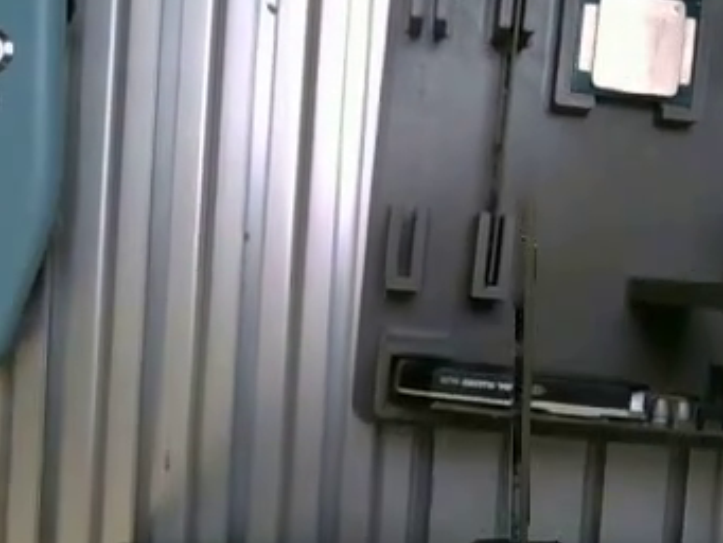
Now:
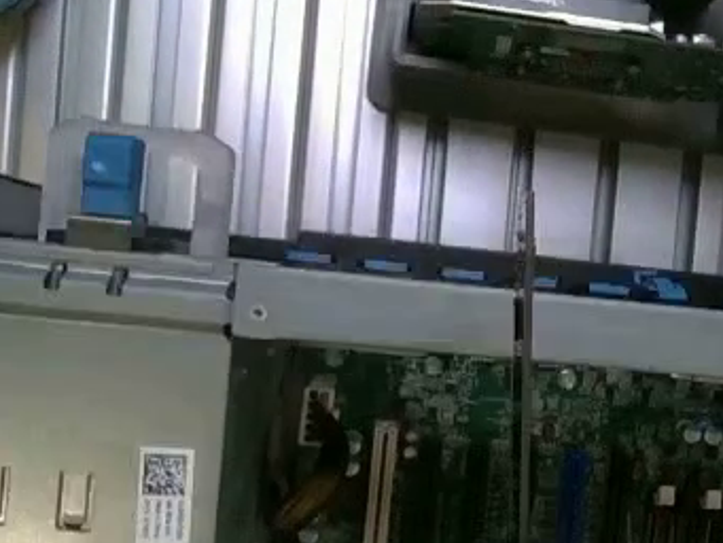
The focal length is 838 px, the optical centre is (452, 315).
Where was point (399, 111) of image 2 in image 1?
[385, 425]
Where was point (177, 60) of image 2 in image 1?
[162, 383]
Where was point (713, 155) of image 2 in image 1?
[700, 450]
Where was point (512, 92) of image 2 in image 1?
hidden
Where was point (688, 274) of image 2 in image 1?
out of view
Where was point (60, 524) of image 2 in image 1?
out of view
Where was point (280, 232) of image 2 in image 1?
out of view
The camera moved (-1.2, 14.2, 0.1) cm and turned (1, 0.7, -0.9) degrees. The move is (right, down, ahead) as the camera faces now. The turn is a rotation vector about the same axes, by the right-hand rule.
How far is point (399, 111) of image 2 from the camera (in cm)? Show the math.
Match in image 1: (385, 425)
Lens distortion: small
Without the rotation = (385, 425) rotated by (-1, -0.7, 0.9) degrees = (373, 439)
Disparity in y = 439 − 111 = 328 px
Pixels from centre = 439 − 315 = 124 px
Depth = (focal length × move down − pixels from centre × move ahead) / disparity = (838 × 14.2 − 124 × 0.1) / 328 = (11899.6 − 12.4) / 328 = 11887.2 / 328 = 36.2 cm
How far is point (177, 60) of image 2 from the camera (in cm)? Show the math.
Match in image 1: (162, 383)
Lens distortion: small
Without the rotation = (162, 383) rotated by (-1, -0.7, 0.9) degrees = (149, 393)
Disparity in y = 393 − 60 = 333 px
Pixels from centre = 393 − 315 = 78 px
Depth = (focal length × move down − pixels from centre × move ahead) / disparity = (838 × 14.2 − 78 × 0.1) / 333 = (11899.6 − 7.8) / 333 = 11891.8 / 333 = 35.7 cm
